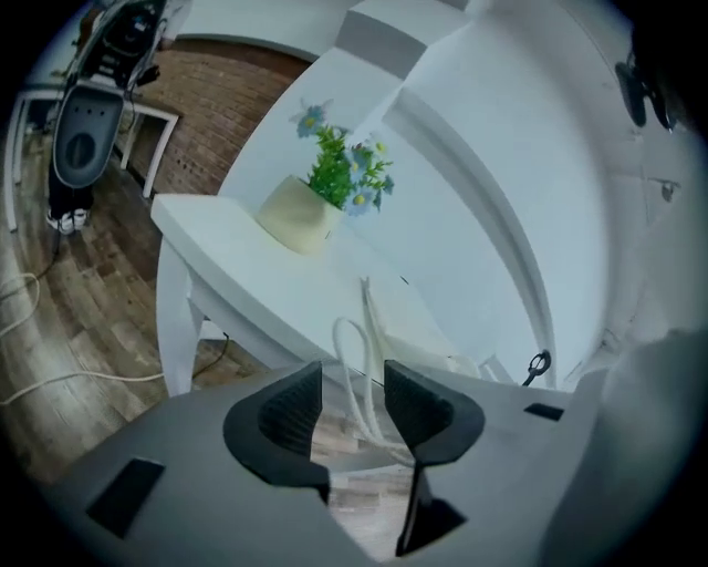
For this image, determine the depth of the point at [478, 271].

1.046 m

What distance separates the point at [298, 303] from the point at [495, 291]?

1.536 m

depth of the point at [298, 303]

0.149 m

